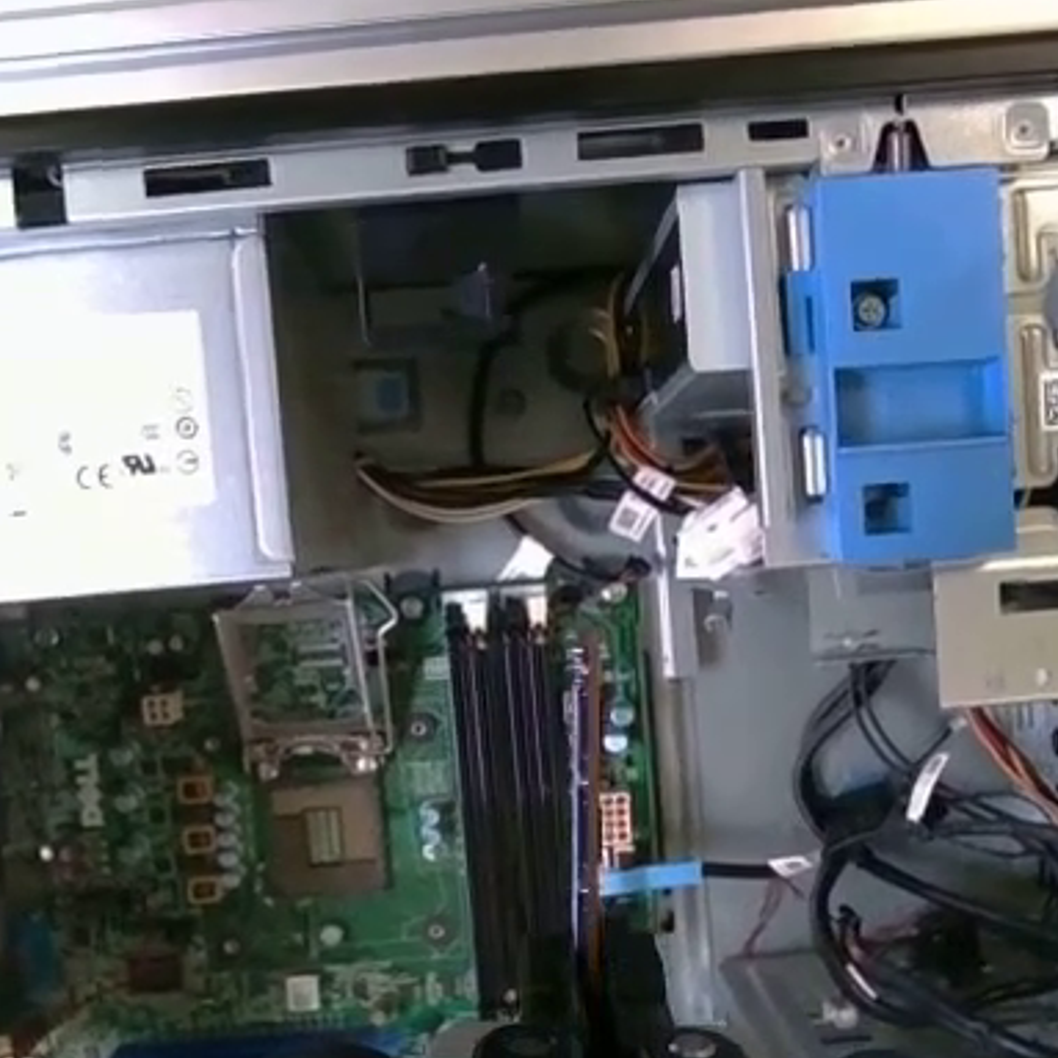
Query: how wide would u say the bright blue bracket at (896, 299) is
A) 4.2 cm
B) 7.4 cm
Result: A
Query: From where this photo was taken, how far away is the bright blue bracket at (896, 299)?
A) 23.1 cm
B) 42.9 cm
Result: A
